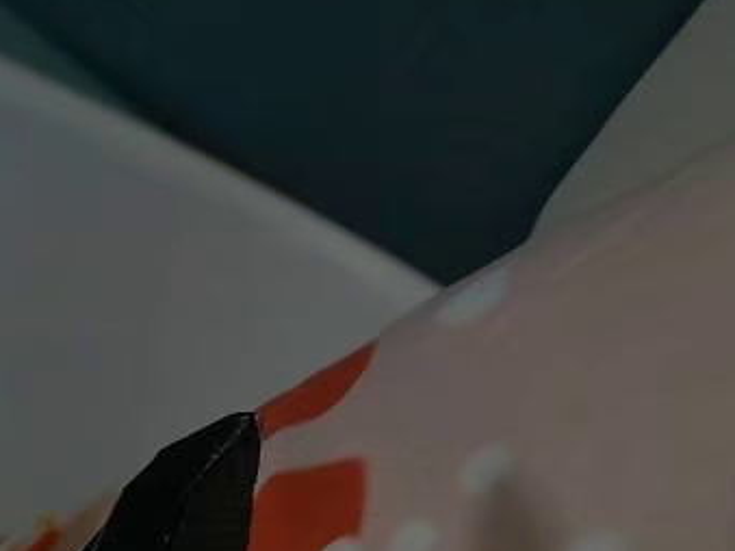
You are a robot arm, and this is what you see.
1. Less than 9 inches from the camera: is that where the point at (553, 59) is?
nope
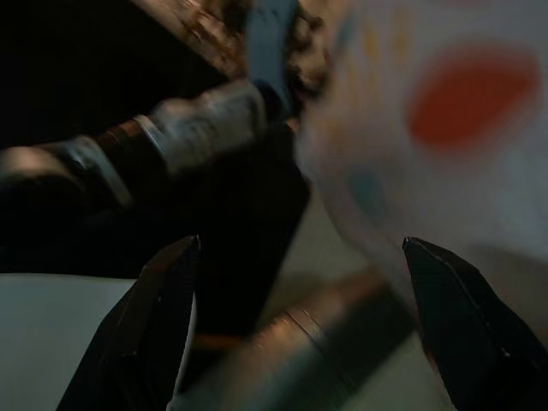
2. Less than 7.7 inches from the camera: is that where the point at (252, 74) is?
nope
